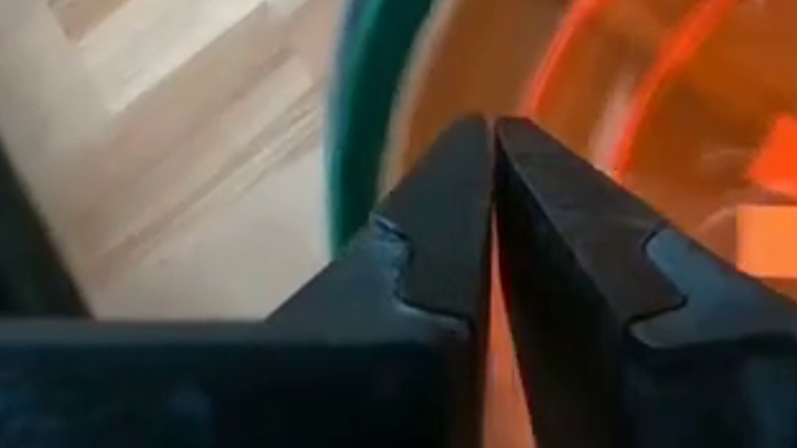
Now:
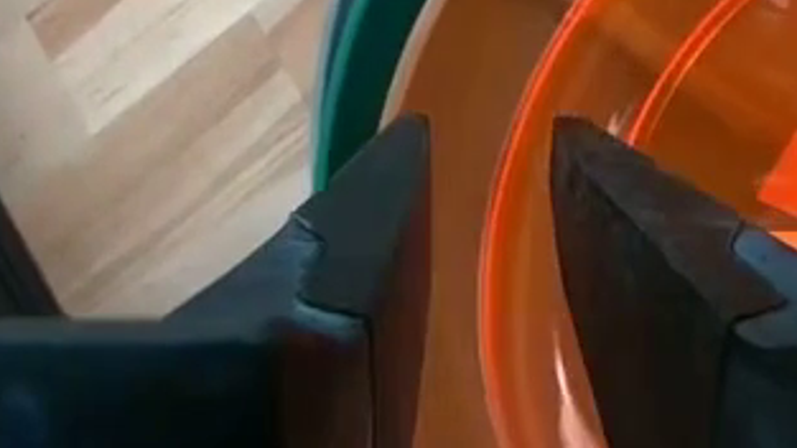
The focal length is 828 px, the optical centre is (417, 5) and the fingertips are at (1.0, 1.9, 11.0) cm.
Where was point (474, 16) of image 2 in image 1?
[488, 6]
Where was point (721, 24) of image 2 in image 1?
[714, 18]
